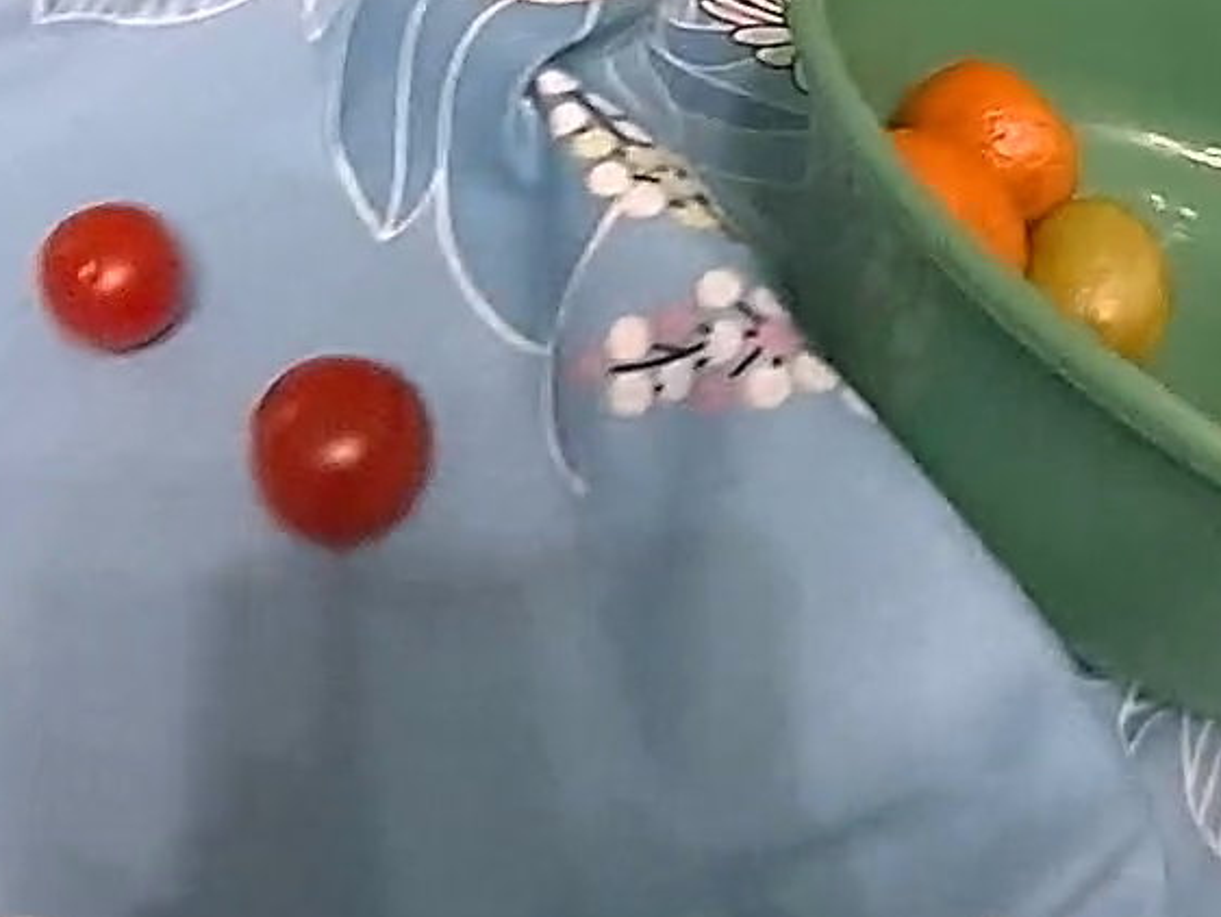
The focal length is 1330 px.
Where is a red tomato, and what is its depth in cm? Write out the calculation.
Pixel: (342, 437)
Edges: (341, 357), (341, 548)
Size in the image = 548 - 357 = 191 px
Actual size ≈ 3.1 cm
Depth = focal length · actual size / size in the image = 1330 · 3.1 / 191 = 21.6 cm
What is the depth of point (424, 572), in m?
0.223
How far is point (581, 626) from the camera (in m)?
0.218
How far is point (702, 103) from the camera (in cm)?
29.4
